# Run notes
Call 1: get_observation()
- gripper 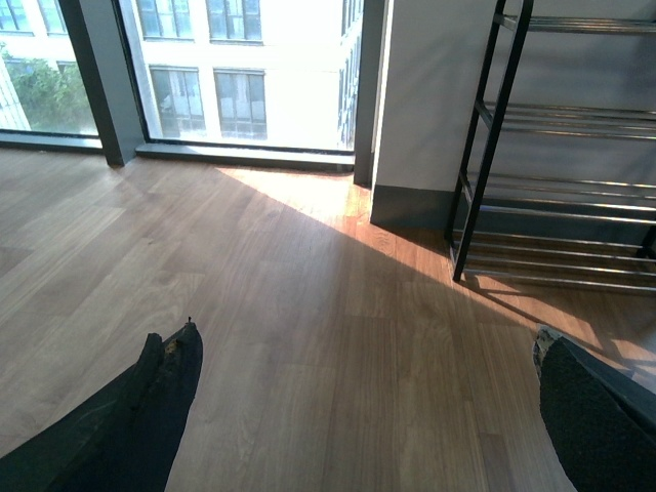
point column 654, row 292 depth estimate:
90cm
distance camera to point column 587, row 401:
8cm
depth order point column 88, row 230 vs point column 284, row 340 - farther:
point column 88, row 230
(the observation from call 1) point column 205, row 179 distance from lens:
141cm
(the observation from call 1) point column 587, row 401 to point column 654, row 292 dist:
106cm
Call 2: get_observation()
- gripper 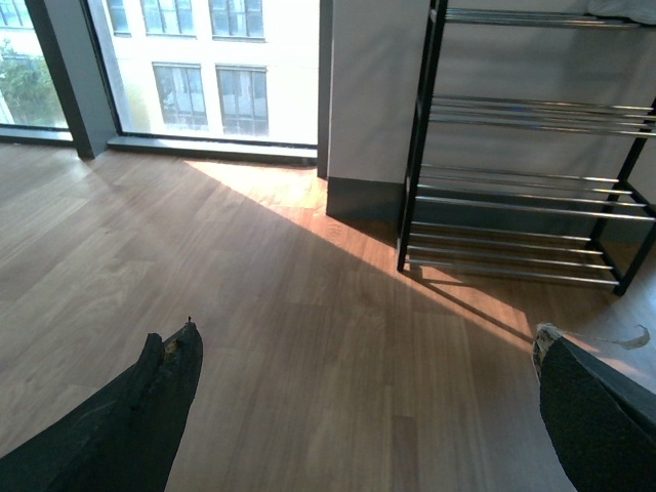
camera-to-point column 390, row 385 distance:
69cm
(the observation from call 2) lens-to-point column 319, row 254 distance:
99cm
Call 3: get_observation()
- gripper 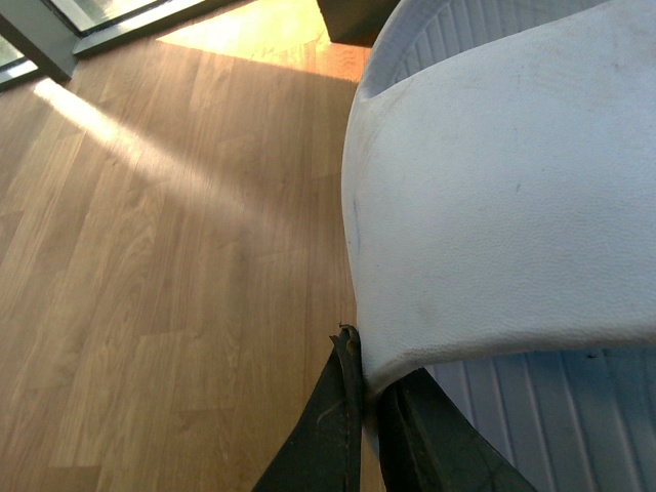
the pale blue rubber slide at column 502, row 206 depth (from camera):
7cm
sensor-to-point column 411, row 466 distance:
7cm
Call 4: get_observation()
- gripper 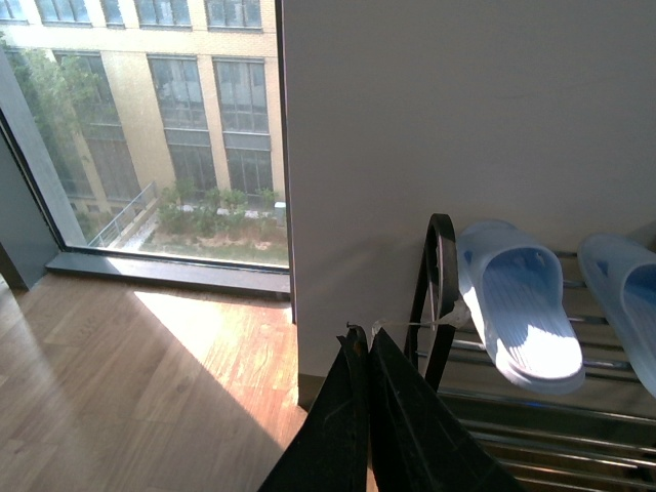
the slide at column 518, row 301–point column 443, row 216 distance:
12cm
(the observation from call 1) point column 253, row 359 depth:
73cm
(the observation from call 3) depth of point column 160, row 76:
114cm
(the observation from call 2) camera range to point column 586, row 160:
103cm
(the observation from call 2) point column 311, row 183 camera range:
132cm
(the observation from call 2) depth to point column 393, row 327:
79cm
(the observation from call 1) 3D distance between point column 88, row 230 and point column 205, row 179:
42cm
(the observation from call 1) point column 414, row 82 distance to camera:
93cm
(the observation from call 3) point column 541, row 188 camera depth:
7cm
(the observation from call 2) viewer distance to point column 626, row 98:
90cm
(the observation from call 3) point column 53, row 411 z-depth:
69cm
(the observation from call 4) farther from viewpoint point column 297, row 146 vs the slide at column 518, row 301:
point column 297, row 146
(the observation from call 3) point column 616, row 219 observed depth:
6cm
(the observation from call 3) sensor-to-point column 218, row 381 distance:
61cm
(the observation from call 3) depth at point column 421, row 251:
7cm
